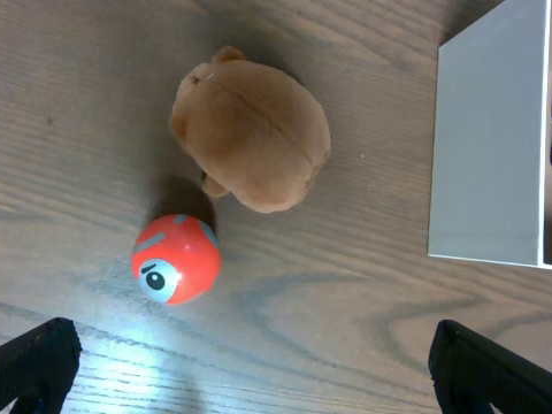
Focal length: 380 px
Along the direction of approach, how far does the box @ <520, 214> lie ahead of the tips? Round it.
Roughly 5 inches ahead of the tips.
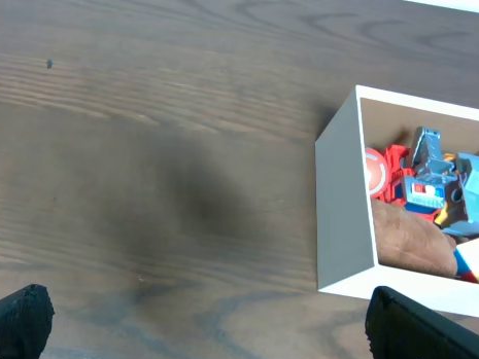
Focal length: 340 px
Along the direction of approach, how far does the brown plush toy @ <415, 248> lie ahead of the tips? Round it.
Roughly 7 inches ahead of the tips.
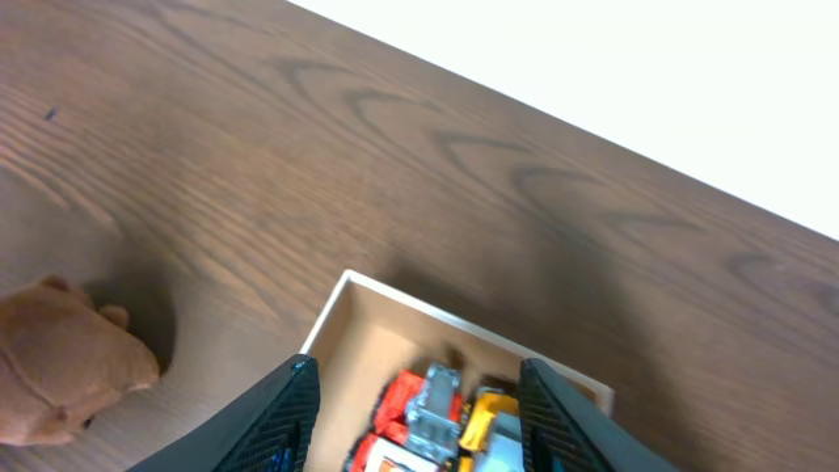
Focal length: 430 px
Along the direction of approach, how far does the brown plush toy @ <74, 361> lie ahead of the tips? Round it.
Roughly 5 inches ahead of the tips.
